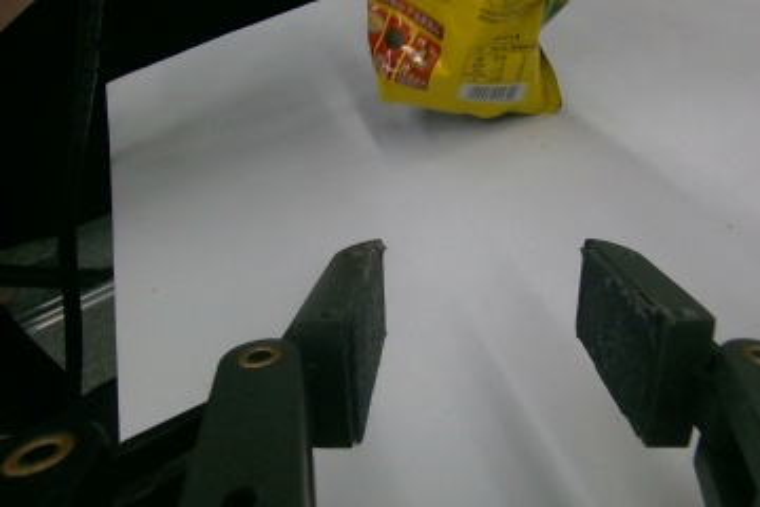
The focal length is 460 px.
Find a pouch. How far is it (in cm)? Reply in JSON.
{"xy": [465, 53], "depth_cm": 21.1}
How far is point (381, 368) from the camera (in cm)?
17.5
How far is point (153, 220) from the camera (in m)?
0.26
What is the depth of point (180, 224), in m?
0.25
